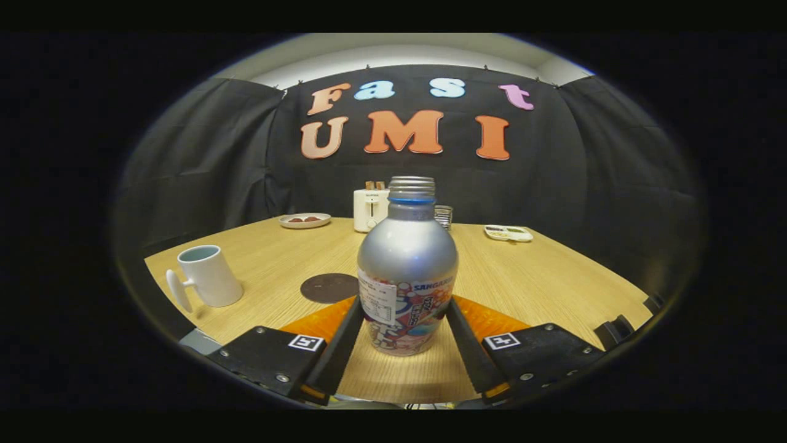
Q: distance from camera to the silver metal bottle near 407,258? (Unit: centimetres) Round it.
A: 11 cm
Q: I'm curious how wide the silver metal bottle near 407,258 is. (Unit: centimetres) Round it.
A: 6 cm
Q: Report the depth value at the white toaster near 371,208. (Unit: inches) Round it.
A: 27 in
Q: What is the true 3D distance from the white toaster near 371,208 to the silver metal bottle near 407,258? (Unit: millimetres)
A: 601 mm
